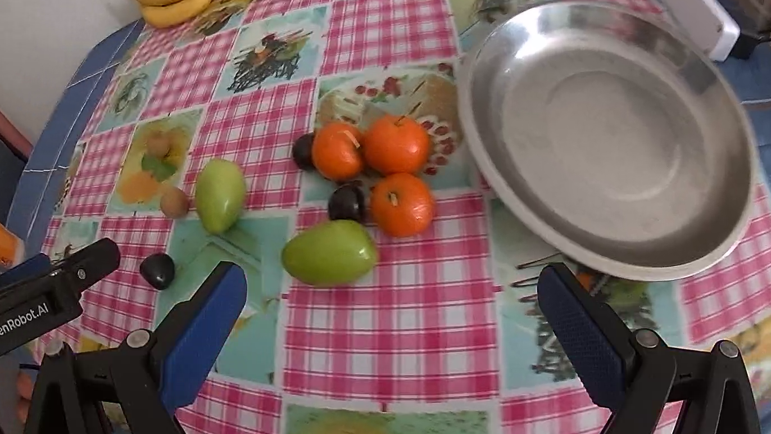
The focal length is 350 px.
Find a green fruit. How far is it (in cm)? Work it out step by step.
Position in the image: (333, 252)
Endpoints: (318, 223), (339, 285)
Span in the image = sqrt((339 - 318)^2 + (285 - 223)^2) = 65 px
Physical span ≈ 3.5 cm
Depth = focal length * physical span / span in the image = 350 * 3.5 / 65 = 18.8 cm
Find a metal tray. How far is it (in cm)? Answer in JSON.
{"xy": [608, 133], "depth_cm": 20.6}
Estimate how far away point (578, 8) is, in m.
0.235
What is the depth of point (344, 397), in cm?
15.6
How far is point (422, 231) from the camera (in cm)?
20.0
